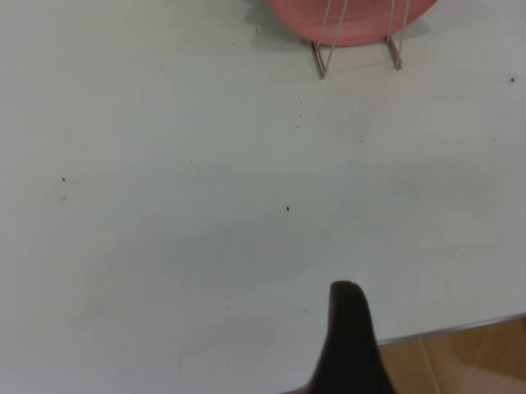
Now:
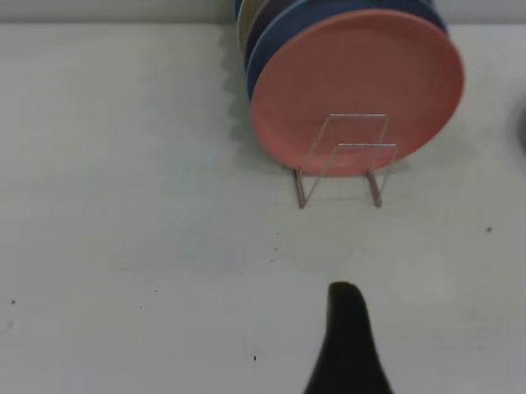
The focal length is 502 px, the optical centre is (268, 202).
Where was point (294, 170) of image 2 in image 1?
[312, 42]
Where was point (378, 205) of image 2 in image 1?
[398, 68]
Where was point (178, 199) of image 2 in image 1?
[204, 81]
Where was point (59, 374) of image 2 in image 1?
[116, 234]
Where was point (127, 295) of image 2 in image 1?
[168, 167]
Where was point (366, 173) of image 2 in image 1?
[384, 39]
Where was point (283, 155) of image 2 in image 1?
[299, 26]
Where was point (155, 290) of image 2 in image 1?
[192, 161]
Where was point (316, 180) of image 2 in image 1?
[331, 48]
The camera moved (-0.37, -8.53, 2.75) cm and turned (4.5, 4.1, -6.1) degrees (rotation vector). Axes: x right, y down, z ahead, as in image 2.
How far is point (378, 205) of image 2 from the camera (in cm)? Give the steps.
Same point in image 1: (398, 68)
Lens distortion: small
With the camera's turn undone = (398, 68) rotated by (-4.5, -4.1, 6.1) degrees = (369, 123)
Shift in y = 123 - 205 = -82 px
Pixels from centre = 123 - 202 = -79 px
Depth = (focal length * move down - pixels from centre * move ahead) / shift = (502 * (-8.53) - (-79) * 2.75) / (-82) = (-4282.06 - (-217.25)) / (-82) = -4064.81 / (-82) = 49.6 cm
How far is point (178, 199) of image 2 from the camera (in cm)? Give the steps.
Same point in image 1: (204, 81)
Lens distortion: small
With the camera's turn undone = (204, 81) rotated by (-4.5, -4.1, 6.1) degrees = (180, 113)
Shift in y = 113 - 199 = -86 px
Pixels from centre = 113 - 202 = -89 px
Depth = (focal length * move down - pixels from centre * move ahead) / shift = (502 * (-8.53) - (-89) * 2.75) / (-86) = (-4282.06 - (-244.75)) / (-86) = -4037.31 / (-86) = 46.9 cm
